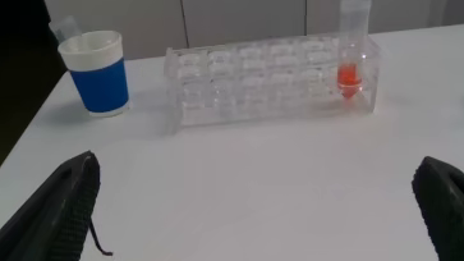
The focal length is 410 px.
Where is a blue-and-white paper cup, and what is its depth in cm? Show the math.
Pixel: (101, 69)
Opposite edges: (88, 32), (99, 115)
Size in the image = √((99 - 88)² + (115 - 32)²) = 84 px
True size ≈ 10.9 cm
Distance from the camera = focal length · true size / size in the image = 410 · 10.9 / 84 = 53.2 cm
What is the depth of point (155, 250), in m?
0.349
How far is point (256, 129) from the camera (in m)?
0.477
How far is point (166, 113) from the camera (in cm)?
53.0
